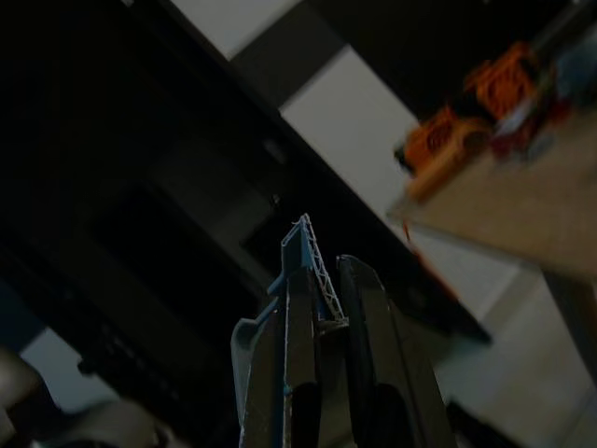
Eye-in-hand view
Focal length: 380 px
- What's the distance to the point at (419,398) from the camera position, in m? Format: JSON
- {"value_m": 0.065}
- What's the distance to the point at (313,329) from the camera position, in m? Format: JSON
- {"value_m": 0.078}
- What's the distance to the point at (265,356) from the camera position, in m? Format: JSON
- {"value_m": 0.075}
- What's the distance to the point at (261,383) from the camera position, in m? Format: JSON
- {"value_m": 0.070}
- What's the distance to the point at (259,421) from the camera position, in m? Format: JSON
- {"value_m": 0.065}
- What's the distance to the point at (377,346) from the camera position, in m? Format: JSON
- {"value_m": 0.072}
